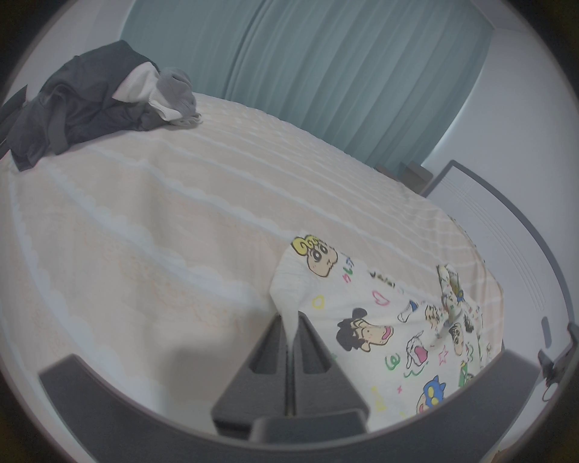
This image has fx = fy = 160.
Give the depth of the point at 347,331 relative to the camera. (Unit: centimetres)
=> 10.1 centimetres.
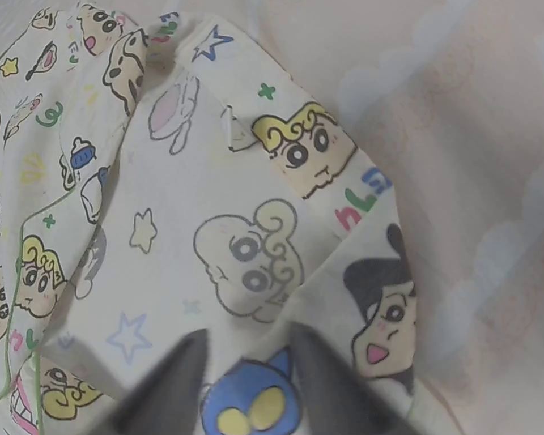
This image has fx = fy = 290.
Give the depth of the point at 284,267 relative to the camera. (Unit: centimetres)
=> 10.2 centimetres.
